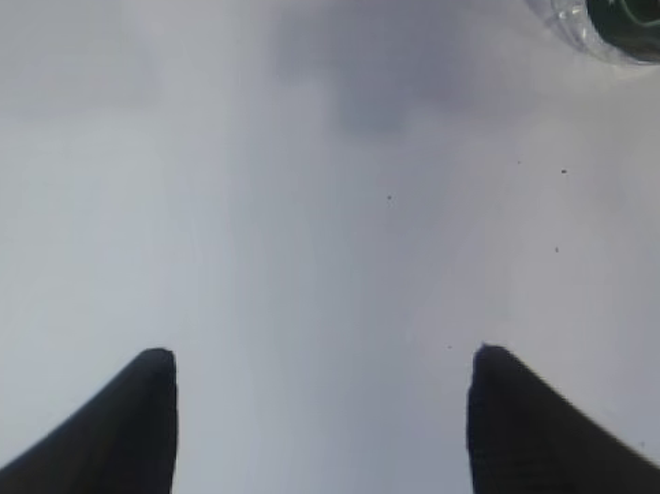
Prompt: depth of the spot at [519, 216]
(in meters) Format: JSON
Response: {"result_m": 0.273}

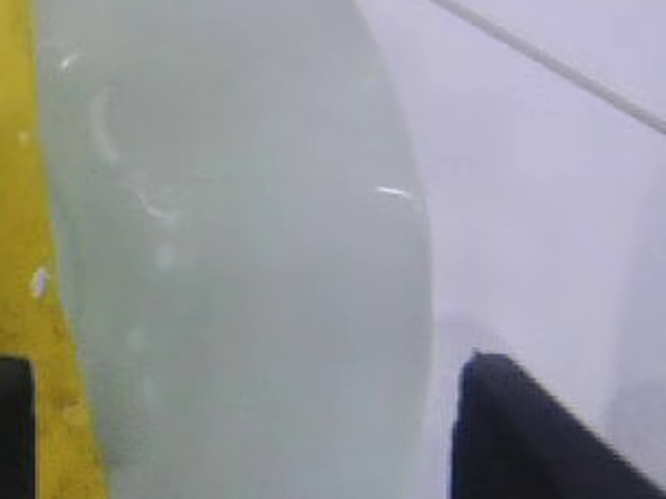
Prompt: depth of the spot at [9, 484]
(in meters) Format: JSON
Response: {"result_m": 0.107}

